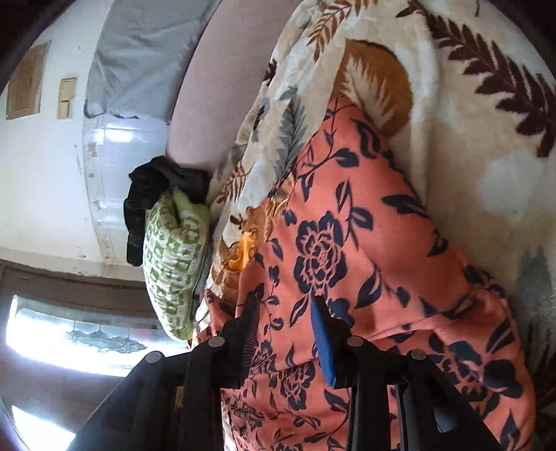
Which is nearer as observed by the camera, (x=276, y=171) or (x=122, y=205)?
(x=276, y=171)

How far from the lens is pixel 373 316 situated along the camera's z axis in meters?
0.110

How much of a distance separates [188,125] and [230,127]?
11.9 centimetres

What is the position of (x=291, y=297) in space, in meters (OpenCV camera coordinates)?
(0.009, 0.048, 0.191)

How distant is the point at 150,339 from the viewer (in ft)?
3.127

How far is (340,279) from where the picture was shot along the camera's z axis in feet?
0.461

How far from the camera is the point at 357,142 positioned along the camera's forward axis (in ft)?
0.439

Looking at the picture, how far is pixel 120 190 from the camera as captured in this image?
2.354 ft

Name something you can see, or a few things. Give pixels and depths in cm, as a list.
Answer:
- garment (348, 243): 13.7 cm

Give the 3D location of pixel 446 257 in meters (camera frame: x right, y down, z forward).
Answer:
(0.080, 0.006, 0.081)

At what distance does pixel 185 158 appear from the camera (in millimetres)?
472

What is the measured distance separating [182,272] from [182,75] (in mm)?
526

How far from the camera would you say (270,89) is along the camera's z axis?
0.331 metres

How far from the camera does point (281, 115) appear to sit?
11.45 inches

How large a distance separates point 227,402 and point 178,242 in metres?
0.375

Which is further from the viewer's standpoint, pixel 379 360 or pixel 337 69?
pixel 337 69

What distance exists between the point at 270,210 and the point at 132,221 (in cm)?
57.5

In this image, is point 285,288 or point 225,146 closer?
point 285,288
